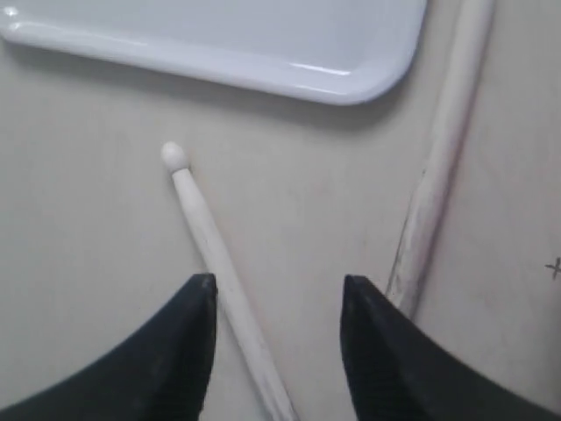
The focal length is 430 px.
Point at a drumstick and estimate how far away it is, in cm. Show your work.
Position in the image: (450, 118)
Endpoints: (430, 152), (457, 160)
Apparent span = √((457 − 430)² + (160 − 152)²) = 28 px
Physical span ≈ 1.3 cm
Distance = focal length × physical span ÷ apparent span = 430 × 1.3 ÷ 28 = 20.0 cm
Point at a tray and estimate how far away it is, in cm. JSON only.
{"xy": [331, 52], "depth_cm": 22.0}
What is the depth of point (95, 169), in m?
0.269
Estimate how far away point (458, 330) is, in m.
0.209
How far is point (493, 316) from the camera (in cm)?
20.4
